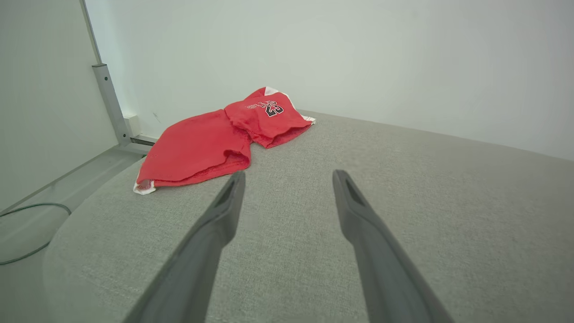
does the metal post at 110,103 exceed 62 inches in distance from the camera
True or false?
false
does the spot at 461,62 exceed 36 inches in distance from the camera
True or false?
false
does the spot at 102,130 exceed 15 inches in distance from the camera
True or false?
true
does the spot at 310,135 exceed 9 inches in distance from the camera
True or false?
true
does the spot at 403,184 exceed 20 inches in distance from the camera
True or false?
false
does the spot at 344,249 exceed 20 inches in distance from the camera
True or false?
false
